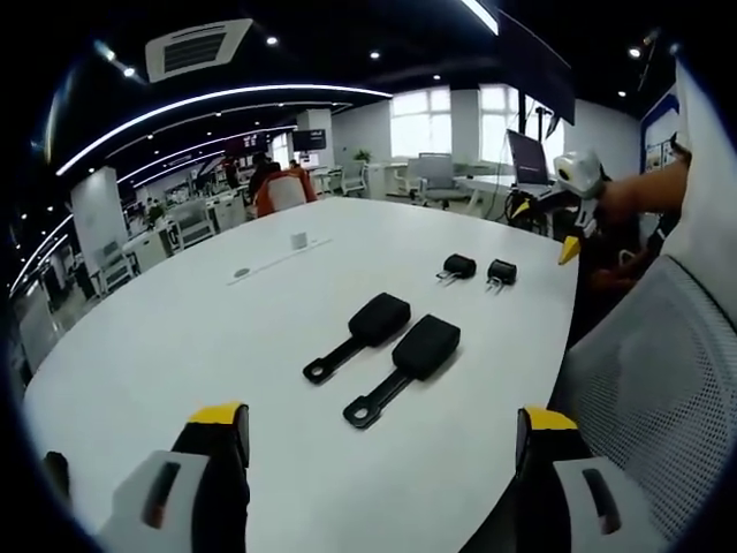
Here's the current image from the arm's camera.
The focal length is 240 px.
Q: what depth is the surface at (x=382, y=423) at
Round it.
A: 0.20 metres
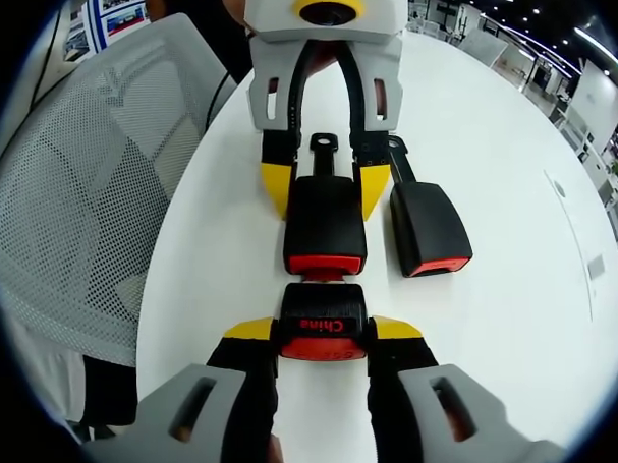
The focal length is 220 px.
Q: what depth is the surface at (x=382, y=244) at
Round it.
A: 0.16 metres
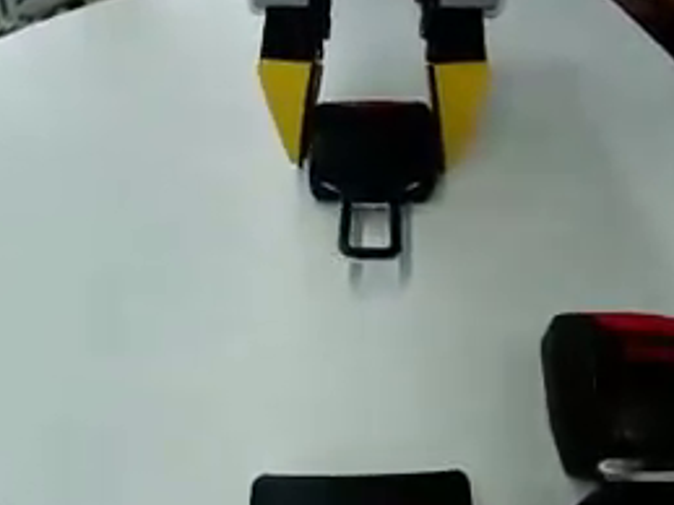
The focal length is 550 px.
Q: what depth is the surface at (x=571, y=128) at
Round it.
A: 0.26 metres
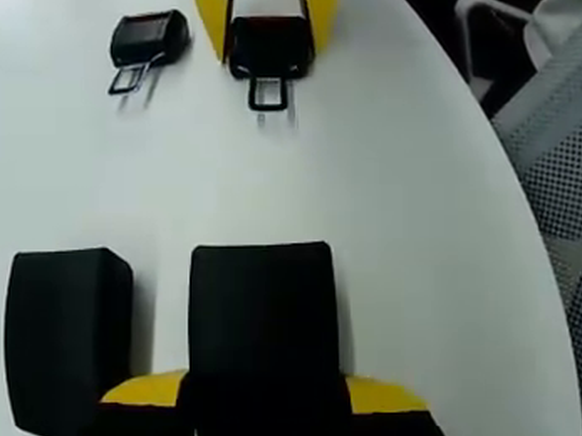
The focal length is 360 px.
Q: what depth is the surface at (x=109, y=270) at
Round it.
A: 0.12 metres
